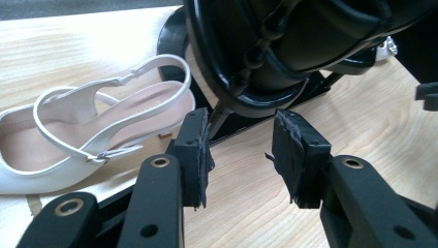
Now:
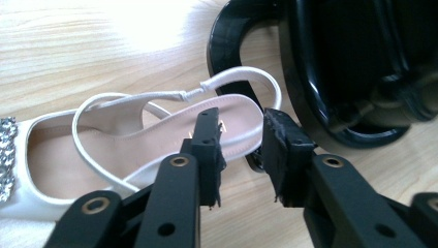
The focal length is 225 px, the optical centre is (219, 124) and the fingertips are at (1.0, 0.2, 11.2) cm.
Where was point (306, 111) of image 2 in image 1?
[213, 82]
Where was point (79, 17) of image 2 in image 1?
[40, 33]
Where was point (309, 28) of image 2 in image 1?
[208, 21]
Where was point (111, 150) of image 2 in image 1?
[71, 134]
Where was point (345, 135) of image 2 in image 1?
[248, 99]
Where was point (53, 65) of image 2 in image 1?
[18, 74]
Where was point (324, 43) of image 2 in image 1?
[220, 31]
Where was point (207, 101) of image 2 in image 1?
[147, 88]
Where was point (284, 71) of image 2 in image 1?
[195, 55]
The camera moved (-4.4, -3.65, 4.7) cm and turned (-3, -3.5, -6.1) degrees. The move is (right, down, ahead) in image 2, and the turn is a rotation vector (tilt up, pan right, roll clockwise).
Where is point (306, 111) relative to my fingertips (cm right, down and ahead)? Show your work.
Match in image 1: (213, 82)
Lens distortion: small
Without the rotation = (213, 82) rotated by (3, 3.5, 6.1) degrees = (232, 70)
Parallax in x = 232 - 306 = -74 px
Pixels from centre = 232 - 219 = 13 px
Depth = (focal length × move right - pixels from centre × move ahead) / parallax = (225 × (-4.4) - 13 × 4.7) / (-74) = (-990 - 61.1) / (-74) = -1051.1 / (-74) = 14.2 cm
Right of the camera = (x - centre x) × depth / focal length = (306 - 219) × 14.2 / 225 = 5.5 cm
Down from the camera = (y - centre y) × depth / focal length = (111 - 124) × 14.2 / 225 = -0.8 cm
Offset = (right, down, depth) - fingertips = (5.5, -0.8, 14.2) - (1.0, 0.2, 11.2) = (4.5, -1.0, 3.0) cm
Between the fingers? no
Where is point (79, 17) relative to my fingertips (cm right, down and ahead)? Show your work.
Match in image 1: (40, 33)
Lens distortion: small
Without the rotation = (40, 33) rotated by (3, 3.5, 6.1) degrees = (68, 6)
Parallax in x = 68 - 79 = -11 px
Pixels from centre = 68 - 219 = -151 px
Depth = (focal length × move right - pixels from centre × move ahead) / parallax = (225 × (-4.4) - (-151) × 4.7) / (-11) = (-990 - (-709.7)) / (-11) = -280.3 / (-11) = 25.5 cm
Right of the camera ≈ -16.1 cm
Down from the camera ≈ -12.3 cm
Offset = (right, down, depth) - fingertips = (-16.1, -12.3, 25.5) - (1.0, 0.2, 11.2) = (-17.1, -12.5, 14.3) cm
Between the fingers? no
